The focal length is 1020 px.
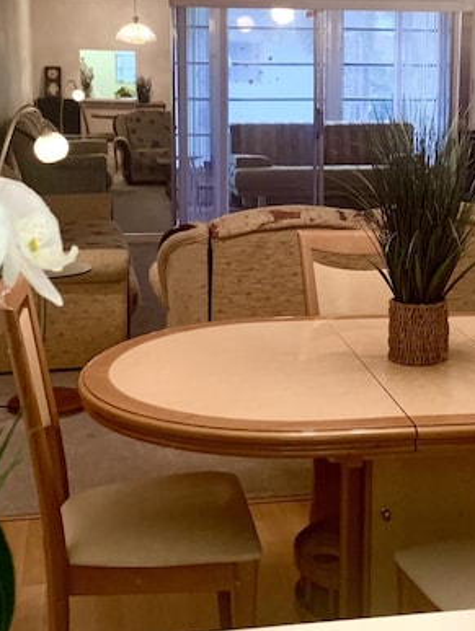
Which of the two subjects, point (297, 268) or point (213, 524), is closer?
point (213, 524)

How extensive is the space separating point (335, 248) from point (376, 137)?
0.82 m

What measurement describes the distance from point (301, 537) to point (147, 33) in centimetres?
988

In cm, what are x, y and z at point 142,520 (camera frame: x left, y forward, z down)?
(19, 217, 42)

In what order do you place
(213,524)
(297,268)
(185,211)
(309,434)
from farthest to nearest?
(185,211) → (297,268) → (213,524) → (309,434)

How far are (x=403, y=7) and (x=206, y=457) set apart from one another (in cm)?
577

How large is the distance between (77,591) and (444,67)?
7.48 m

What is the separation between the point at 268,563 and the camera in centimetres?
292

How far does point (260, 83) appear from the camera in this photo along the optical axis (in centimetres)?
856

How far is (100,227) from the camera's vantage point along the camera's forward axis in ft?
19.7

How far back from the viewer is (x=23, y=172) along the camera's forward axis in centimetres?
759

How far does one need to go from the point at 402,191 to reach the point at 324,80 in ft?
22.5

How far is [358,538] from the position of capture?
2.23 metres

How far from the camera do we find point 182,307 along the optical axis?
3808 millimetres

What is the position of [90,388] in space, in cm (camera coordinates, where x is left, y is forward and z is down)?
(29, 205, 14)

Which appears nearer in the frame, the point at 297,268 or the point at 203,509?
the point at 203,509

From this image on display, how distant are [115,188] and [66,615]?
971 cm

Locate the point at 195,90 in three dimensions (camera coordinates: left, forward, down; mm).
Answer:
(350, 8236, -1844)

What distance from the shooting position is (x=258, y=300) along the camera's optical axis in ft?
12.4

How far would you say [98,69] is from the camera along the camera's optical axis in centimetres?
1337

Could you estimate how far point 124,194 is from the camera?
10924mm

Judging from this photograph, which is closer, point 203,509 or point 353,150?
point 203,509

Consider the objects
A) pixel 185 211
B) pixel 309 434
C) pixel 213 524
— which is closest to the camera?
pixel 309 434
